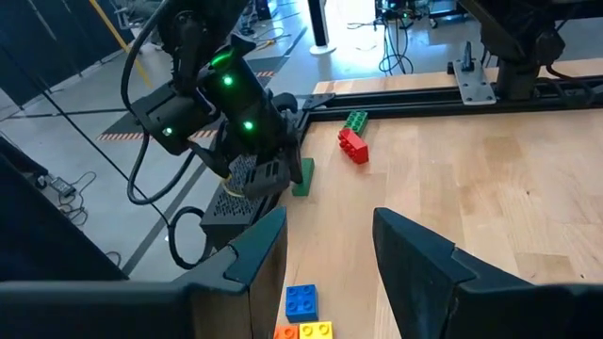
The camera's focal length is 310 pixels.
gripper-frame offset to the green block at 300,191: Left 0.7 inches, down 5.1 inches, forward 12.9 inches
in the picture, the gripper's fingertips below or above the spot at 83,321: Above
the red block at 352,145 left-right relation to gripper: Right
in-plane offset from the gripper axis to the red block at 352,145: Right 2.6 inches, down 2.7 inches
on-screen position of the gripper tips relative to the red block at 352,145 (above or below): Below
